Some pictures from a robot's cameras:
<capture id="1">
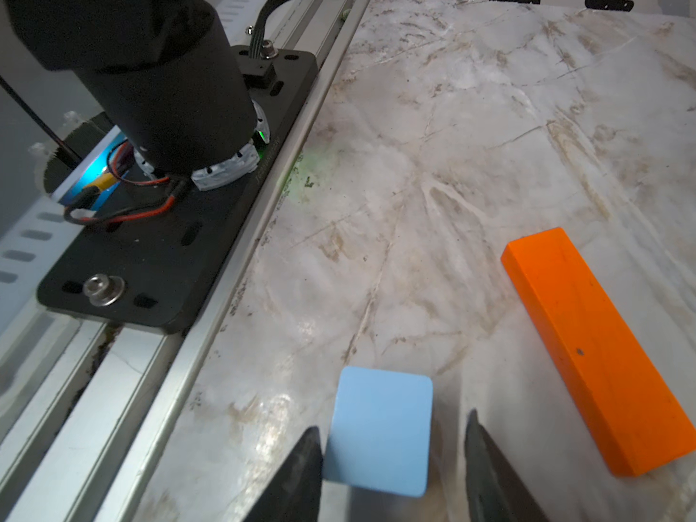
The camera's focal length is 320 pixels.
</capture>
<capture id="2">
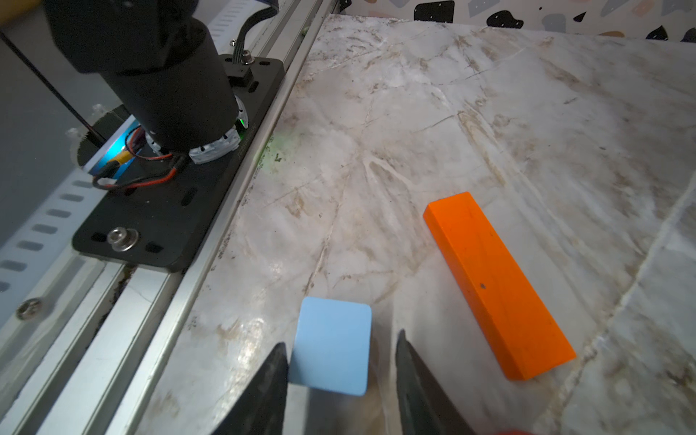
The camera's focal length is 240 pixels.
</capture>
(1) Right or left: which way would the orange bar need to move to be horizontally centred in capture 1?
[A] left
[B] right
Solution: [A] left
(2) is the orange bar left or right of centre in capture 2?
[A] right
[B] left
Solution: [A] right
